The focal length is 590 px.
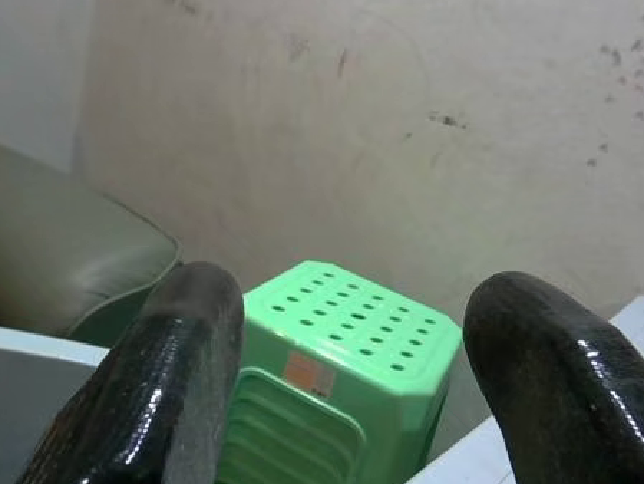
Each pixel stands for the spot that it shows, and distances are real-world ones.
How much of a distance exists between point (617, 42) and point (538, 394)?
82.6 centimetres

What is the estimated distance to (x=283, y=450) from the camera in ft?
2.302

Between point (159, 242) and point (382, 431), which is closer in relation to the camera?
point (382, 431)

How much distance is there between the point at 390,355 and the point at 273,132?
53.1 centimetres

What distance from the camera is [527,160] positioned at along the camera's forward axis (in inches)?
32.48

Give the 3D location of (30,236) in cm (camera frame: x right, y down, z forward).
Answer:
(-40.1, -0.8, 79.2)

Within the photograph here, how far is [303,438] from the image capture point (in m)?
0.688

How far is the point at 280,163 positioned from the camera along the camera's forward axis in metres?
1.066

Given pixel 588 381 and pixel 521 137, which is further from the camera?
pixel 521 137

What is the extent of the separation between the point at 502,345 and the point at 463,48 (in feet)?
2.770

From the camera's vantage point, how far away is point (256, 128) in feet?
3.592

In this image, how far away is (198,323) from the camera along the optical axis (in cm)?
7.4

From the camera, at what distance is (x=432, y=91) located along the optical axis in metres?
0.887

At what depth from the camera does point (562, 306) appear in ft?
0.272

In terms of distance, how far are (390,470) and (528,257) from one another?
1.192 ft

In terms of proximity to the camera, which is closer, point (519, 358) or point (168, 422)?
point (168, 422)

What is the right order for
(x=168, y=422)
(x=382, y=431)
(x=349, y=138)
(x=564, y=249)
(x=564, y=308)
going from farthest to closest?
(x=349, y=138) > (x=564, y=249) > (x=382, y=431) > (x=564, y=308) > (x=168, y=422)

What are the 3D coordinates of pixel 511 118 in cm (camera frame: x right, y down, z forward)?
(27.0, -17.6, 83.2)

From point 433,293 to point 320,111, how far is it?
36.6 centimetres

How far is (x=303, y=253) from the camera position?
104.8 centimetres

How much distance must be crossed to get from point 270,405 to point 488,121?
504 mm

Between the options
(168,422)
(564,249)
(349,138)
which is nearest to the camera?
(168,422)

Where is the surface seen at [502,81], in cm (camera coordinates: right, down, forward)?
(25.9, -23.0, 83.4)
